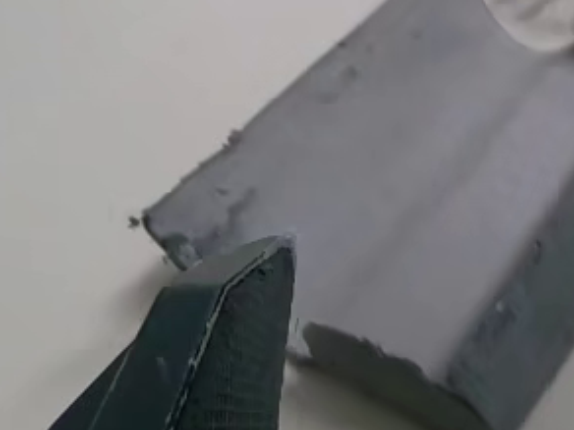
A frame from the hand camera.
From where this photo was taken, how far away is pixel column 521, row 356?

around 0.174 m

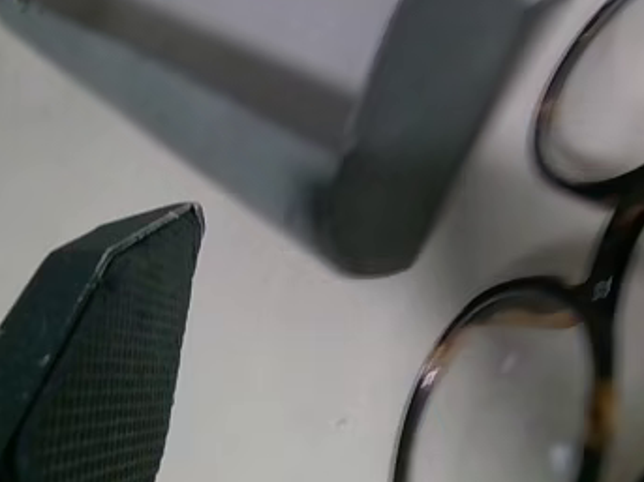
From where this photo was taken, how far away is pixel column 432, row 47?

around 0.127 m

